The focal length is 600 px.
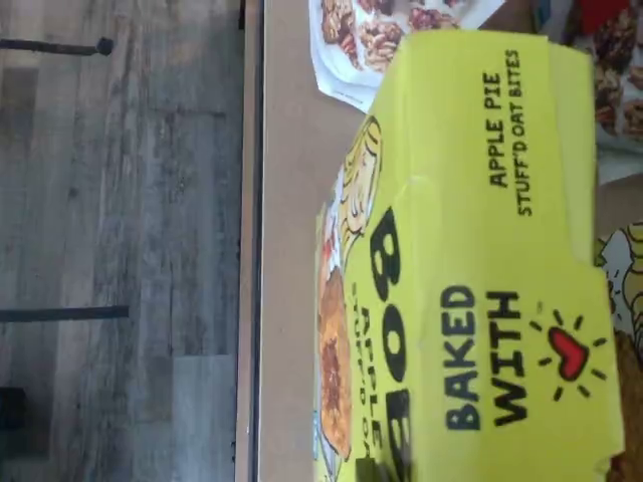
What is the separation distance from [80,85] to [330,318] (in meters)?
0.957

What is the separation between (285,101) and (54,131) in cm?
83.9

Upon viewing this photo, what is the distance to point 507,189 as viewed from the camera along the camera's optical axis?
13.6 cm

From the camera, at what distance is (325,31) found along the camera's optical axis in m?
0.281

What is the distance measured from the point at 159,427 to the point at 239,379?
0.484 feet

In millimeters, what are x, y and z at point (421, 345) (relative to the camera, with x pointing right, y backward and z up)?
(19, -127, -20)

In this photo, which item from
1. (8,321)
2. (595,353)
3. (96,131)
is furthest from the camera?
(96,131)

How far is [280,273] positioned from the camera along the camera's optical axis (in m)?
0.279

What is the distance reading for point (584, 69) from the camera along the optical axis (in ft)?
0.459

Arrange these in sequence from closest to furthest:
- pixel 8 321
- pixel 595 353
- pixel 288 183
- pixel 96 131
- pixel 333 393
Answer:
pixel 595 353 → pixel 333 393 → pixel 288 183 → pixel 8 321 → pixel 96 131

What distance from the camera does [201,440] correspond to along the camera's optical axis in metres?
0.923

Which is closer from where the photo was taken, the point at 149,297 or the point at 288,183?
the point at 288,183

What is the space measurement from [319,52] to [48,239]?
0.807 metres

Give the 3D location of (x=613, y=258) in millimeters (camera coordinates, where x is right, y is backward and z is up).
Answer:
(108, -233, -2)

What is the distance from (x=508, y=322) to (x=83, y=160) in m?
0.995

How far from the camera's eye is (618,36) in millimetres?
266

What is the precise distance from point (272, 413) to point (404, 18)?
171 mm

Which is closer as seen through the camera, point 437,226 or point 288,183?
point 437,226

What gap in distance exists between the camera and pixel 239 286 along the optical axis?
991mm

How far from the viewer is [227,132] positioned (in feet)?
3.466

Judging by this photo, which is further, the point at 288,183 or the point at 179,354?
the point at 179,354

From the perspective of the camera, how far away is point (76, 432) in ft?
2.948

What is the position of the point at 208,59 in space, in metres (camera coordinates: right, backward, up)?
(-0.217, -1.085, 0.343)
